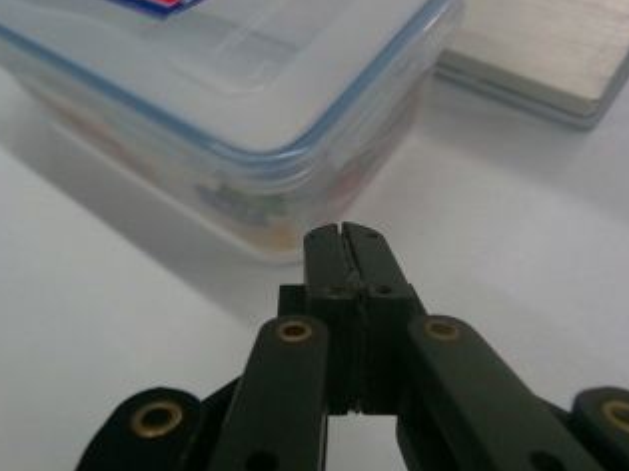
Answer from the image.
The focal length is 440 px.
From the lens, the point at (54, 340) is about 17 cm away.
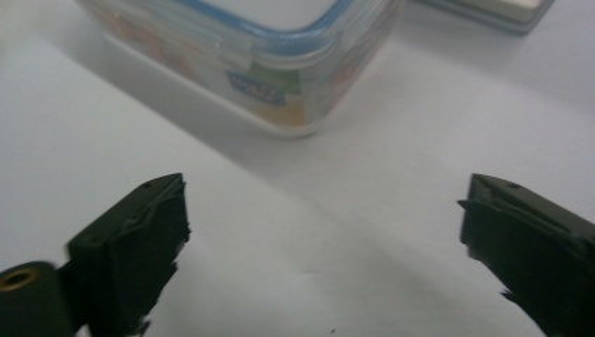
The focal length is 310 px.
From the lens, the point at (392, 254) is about 13 cm away.
